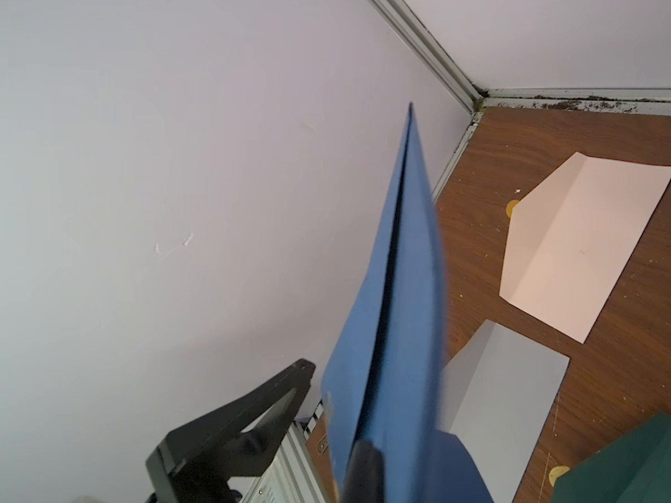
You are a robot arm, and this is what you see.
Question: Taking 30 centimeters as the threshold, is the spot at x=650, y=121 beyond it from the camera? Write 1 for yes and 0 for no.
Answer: 1

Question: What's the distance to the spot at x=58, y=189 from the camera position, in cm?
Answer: 52.9 centimeters, roughly.

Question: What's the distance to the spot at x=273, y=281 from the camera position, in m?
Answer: It's roughly 0.694 meters from the lens.

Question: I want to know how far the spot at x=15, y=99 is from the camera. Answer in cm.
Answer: Close to 48.4 centimeters.

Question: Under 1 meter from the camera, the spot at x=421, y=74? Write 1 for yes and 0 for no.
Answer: 1

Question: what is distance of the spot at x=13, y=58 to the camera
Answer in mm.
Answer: 473 millimeters, roughly.

